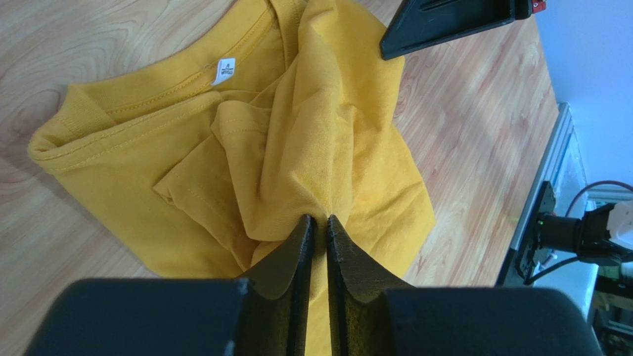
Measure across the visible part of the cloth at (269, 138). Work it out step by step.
Real span ≈ 25.5 cm
Endpoints: (31, 140), (401, 137)
Span in pixels = √((401 − 31)² + (140 − 137)²) = 370 px
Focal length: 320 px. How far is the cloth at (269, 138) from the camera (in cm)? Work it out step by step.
Distance = focal length × real span ÷ span in pixels = 320 × 25.5 ÷ 370 = 22.1 cm
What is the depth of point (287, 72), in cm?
21.7
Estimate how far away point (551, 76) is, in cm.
65.7
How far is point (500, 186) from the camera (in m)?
0.51
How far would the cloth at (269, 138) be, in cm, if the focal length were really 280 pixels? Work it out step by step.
Distance = focal length × real span ÷ span in pixels = 280 × 25.5 ÷ 370 = 19.3 cm
